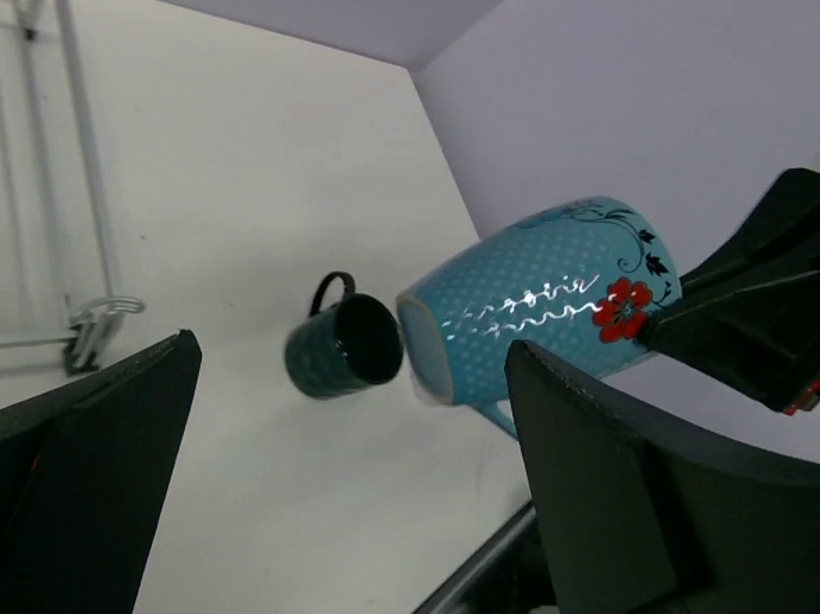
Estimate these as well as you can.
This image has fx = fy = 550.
Viewed in portrait after a clockwise quarter-turn, does the blue mug lie toward the bottom or top? bottom
Suppose a toy car drives from the dish rack located at (4,259) straight to the photo's right side. Does it have to cross the middle of the photo? yes
Counting everything to the gripper's right as seen by the camera, is the blue mug one of the things counted? yes
